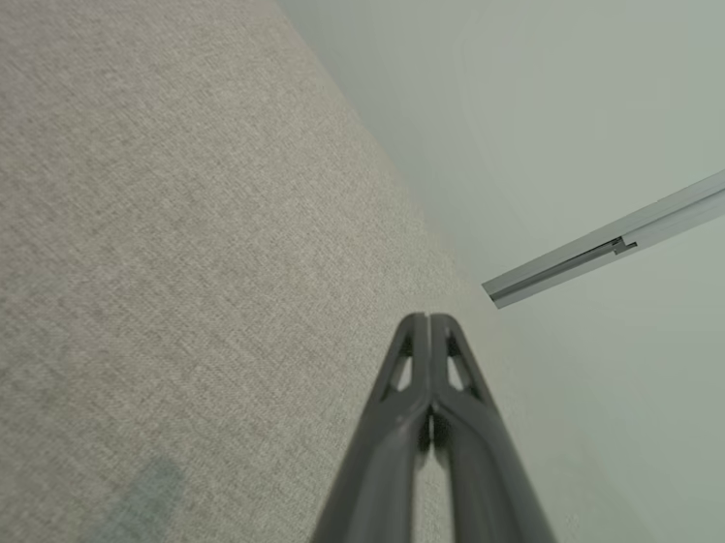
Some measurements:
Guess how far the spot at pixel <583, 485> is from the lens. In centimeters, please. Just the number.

39

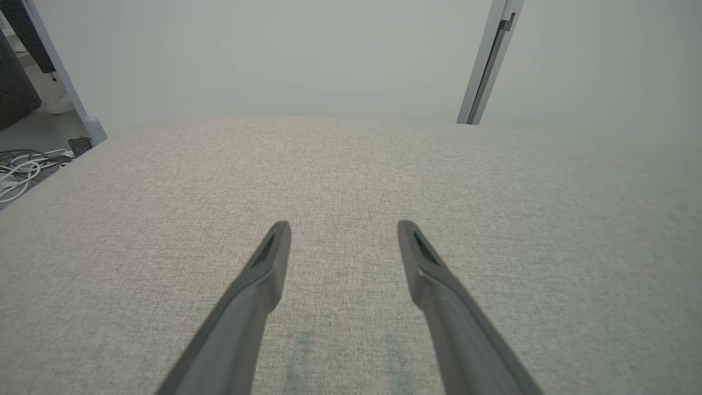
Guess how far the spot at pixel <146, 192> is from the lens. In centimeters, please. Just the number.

24

